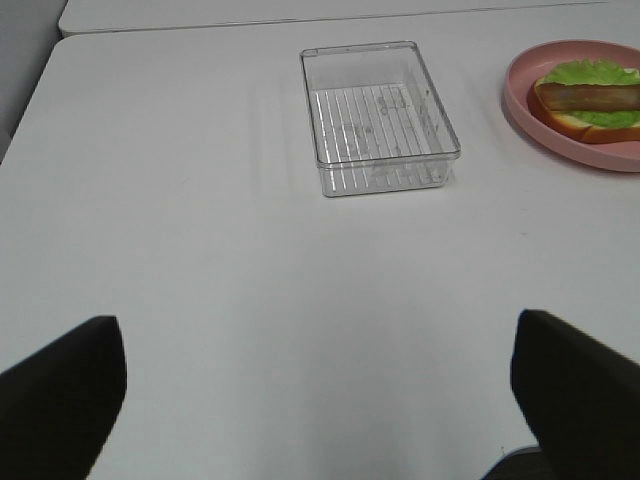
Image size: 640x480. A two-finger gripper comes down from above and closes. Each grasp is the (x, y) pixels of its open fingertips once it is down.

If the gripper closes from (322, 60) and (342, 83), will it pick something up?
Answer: Yes

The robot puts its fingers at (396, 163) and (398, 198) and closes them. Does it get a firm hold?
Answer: Yes

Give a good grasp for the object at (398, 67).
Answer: [[401, 105], [454, 115]]

